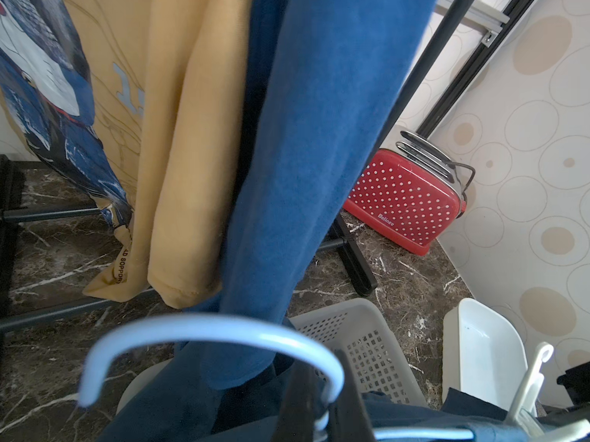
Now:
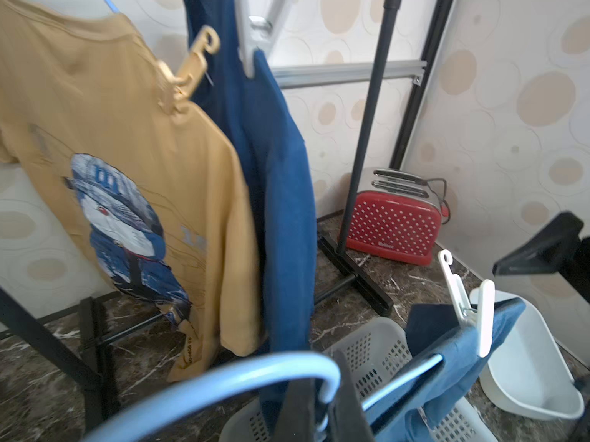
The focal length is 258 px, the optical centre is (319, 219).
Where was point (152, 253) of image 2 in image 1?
[76, 110]
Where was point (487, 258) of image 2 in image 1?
[482, 271]
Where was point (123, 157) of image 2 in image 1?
out of view
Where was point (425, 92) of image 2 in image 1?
[490, 58]
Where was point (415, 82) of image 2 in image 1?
[483, 41]
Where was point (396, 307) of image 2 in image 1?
[377, 290]
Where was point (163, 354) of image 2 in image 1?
[87, 257]
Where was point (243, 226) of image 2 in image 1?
[222, 73]
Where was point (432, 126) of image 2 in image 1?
[481, 105]
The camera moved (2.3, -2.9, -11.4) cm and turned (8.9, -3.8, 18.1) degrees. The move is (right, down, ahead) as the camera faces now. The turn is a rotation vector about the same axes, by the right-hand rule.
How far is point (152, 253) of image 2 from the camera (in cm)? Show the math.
Same point in image 1: (76, 110)
Lens distortion: small, but non-square pixels can throw off triangulation
Depth ≈ 36.3 cm
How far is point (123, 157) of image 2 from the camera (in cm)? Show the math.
Same point in image 1: out of view, so can't triangulate
Depth ≈ 26.2 cm
